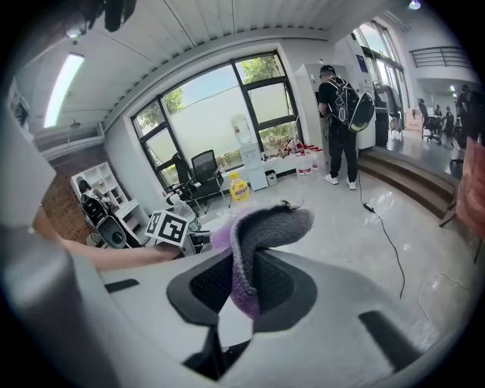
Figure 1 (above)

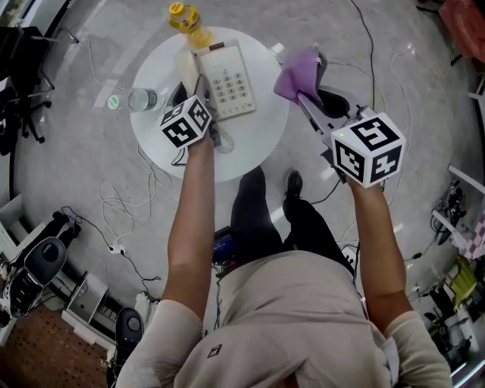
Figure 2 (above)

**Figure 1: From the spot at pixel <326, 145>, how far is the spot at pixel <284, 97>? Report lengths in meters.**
1.35

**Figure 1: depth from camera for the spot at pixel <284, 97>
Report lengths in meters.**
1.91

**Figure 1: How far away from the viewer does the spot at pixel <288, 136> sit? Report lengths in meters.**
2.24

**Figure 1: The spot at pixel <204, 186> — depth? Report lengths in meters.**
2.01

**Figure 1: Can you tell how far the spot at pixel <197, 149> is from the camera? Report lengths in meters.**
2.36

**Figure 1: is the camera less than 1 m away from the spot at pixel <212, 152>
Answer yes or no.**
No

